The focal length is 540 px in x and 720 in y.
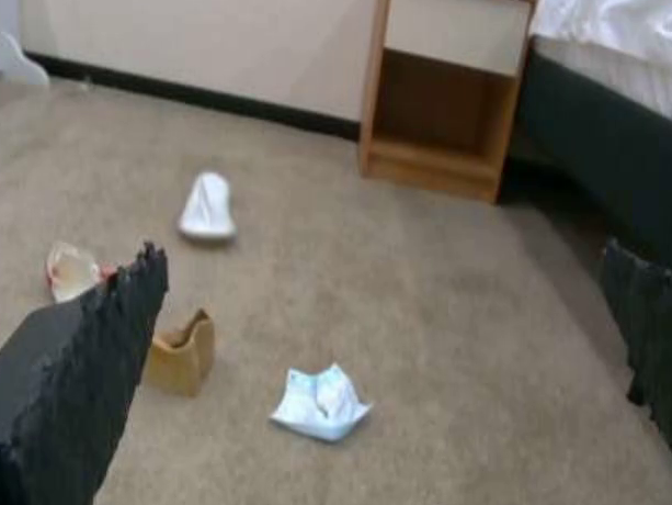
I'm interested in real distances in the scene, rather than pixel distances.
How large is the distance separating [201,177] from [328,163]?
472mm

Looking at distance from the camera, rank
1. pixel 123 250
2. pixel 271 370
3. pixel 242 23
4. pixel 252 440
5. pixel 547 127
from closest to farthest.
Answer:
pixel 252 440 → pixel 271 370 → pixel 123 250 → pixel 547 127 → pixel 242 23

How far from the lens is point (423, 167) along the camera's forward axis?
1522 mm

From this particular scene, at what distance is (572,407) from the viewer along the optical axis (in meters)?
0.83

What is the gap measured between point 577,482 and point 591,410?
0.16m

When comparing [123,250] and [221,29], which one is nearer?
[123,250]

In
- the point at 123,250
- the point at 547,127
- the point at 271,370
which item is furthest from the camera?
the point at 547,127

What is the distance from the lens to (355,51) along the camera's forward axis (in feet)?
5.71

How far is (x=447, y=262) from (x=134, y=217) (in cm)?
65.8

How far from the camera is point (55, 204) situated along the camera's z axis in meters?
1.05

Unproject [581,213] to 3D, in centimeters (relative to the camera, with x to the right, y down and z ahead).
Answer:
(74.7, -8.9, 161.4)

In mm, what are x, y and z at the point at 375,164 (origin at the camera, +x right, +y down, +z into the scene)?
(113, -188, 1533)

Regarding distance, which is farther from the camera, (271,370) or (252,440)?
(271,370)

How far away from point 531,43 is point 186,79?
106.4 cm

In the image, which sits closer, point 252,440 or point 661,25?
point 252,440

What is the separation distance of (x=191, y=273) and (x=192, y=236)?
0.390 ft

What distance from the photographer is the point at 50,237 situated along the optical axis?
3.134 ft

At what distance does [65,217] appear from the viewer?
102.3 cm

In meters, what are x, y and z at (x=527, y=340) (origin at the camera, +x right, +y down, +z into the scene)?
(0.350, 0.121, 0.967)

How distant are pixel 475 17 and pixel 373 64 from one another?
0.957 ft

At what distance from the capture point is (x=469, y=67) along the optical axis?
1.57 metres

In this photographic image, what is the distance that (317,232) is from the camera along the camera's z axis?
1174mm

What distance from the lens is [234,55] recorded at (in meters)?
1.75
